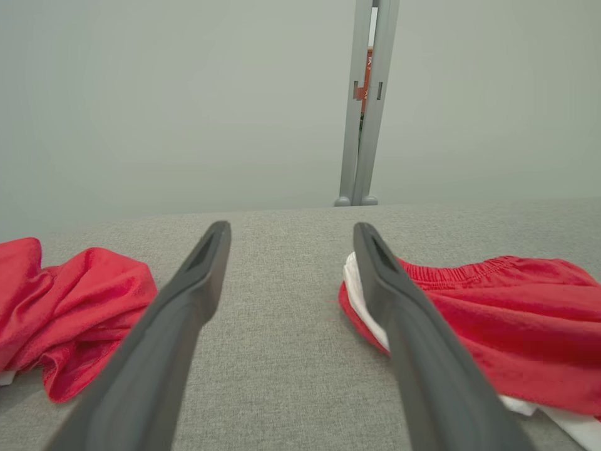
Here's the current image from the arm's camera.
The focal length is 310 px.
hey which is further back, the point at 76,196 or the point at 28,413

The point at 76,196

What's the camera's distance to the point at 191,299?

7.2 centimetres

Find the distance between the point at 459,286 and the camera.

24.7 centimetres

